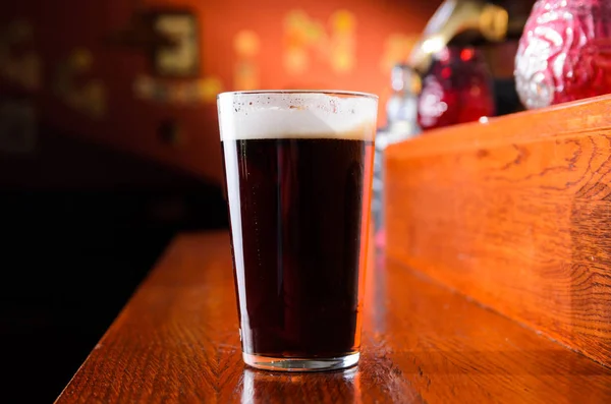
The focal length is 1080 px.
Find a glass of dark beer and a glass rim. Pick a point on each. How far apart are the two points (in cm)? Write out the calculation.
Glass of dark beer: pixel (299, 223), depth ≈ 58.4 cm
Glass rim: pixel (300, 92), depth ≈ 58.9 cm
Offset in the image plane ≈ 7.1 cm
Depth offset = 58.9 - 58.4 = 0.5 cm
Total distance = √(offset in the image plane² + depth offset²) = √(7.1² + 0.5²) = 7.1 cm
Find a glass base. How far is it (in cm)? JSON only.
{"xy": [300, 362], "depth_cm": 57.7}
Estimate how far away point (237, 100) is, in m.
0.593
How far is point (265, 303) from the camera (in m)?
0.588
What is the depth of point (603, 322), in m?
0.600
